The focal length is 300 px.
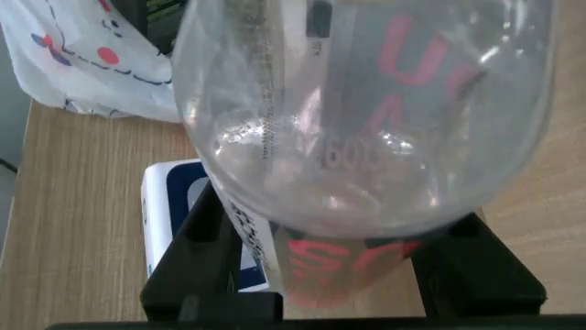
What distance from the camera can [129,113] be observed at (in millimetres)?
230

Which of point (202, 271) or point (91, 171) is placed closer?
point (202, 271)

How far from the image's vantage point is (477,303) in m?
0.063

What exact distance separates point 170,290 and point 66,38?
0.705 feet

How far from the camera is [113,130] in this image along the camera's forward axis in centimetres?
24.7

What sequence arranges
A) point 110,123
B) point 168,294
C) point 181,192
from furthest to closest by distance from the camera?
point 110,123
point 181,192
point 168,294

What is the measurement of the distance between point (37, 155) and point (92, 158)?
3.4 cm

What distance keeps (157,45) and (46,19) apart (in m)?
0.072

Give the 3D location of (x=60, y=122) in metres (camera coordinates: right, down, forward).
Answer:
(-0.183, -0.033, 0.233)

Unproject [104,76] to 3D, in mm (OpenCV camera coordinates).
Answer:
(-133, -62, 209)

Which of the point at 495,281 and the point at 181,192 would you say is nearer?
the point at 495,281

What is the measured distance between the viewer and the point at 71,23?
0.657 ft

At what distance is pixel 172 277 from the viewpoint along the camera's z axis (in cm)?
6.9

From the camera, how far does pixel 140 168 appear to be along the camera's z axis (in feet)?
0.807

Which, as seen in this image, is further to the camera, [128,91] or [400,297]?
[400,297]

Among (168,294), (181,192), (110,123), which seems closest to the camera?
(168,294)

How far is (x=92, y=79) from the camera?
0.207 meters

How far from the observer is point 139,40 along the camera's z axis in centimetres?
22.5

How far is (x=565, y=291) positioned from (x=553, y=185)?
11.0cm

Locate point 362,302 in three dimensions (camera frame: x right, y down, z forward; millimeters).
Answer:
(65, 133, 288)

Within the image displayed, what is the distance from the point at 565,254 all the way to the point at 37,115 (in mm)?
506

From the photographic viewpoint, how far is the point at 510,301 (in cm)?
6.3

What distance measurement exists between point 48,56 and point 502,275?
0.892 ft
